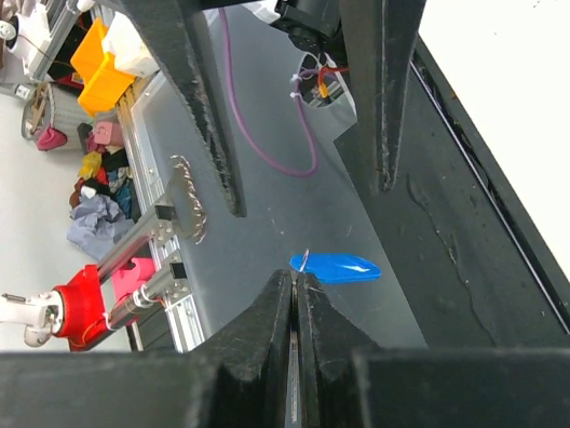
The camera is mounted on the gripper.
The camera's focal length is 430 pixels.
Along the camera's viewing axis, pixel (145, 302) is 81 cm out.
The camera is separated from pixel (259, 137) by 67 cm.
Measured in 3D, the distance from pixel (317, 310) to pixel (103, 226) is 262 cm.
